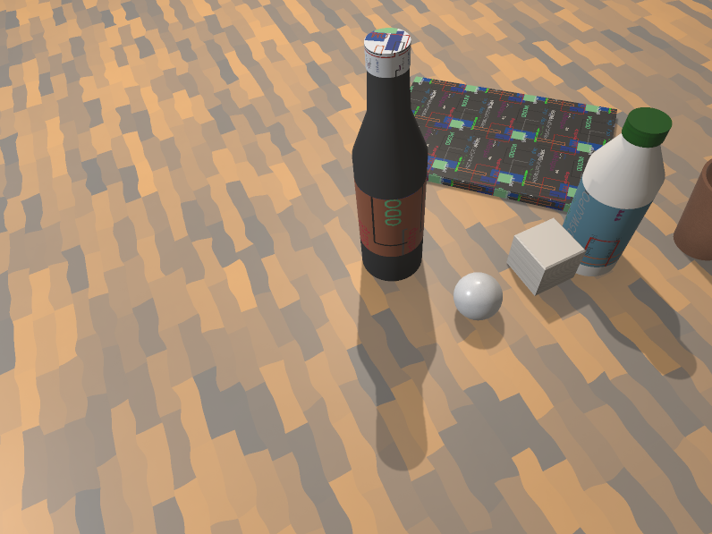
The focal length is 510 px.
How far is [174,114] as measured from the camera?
0.674m

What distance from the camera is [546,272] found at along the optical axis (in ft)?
1.455

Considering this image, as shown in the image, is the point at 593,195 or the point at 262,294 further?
the point at 262,294

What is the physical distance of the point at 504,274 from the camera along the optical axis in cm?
49.1

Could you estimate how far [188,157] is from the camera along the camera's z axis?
62.2 cm

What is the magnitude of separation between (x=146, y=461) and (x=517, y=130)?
511 millimetres

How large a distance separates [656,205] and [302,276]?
1.218 feet

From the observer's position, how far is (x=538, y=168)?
0.555 metres

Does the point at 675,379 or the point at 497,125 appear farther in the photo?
the point at 497,125

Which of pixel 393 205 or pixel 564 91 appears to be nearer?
pixel 393 205

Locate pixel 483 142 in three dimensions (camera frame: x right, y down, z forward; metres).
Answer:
(0.146, -0.143, 0.585)

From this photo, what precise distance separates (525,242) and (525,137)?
0.186 metres

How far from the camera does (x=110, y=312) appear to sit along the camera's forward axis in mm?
497

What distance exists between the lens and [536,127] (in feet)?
1.947

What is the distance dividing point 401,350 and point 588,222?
0.194m

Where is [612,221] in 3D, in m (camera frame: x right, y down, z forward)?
(0.211, -0.038, 0.420)

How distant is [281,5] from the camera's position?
822mm

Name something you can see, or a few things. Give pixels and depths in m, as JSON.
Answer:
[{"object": "book", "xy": [508, 140], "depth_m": 0.584}, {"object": "bottle", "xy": [618, 190], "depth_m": 0.395}, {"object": "block", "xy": [545, 256], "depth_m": 0.446}]
